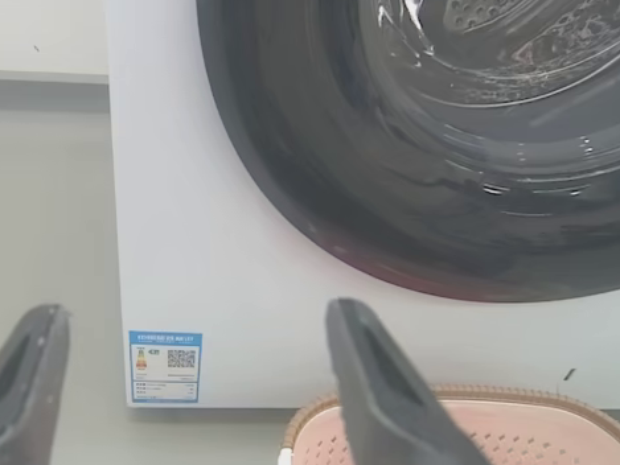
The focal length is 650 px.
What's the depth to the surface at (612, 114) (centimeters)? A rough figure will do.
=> It's 49cm away.
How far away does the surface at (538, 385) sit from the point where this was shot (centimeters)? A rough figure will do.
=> It's roughly 70cm from the lens.
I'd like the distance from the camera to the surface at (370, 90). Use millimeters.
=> Estimated at 447mm.
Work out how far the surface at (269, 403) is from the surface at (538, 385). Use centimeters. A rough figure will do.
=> Approximately 28cm.
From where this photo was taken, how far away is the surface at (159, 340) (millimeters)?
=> 590mm, roughly.
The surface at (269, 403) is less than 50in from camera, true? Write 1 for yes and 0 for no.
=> 1
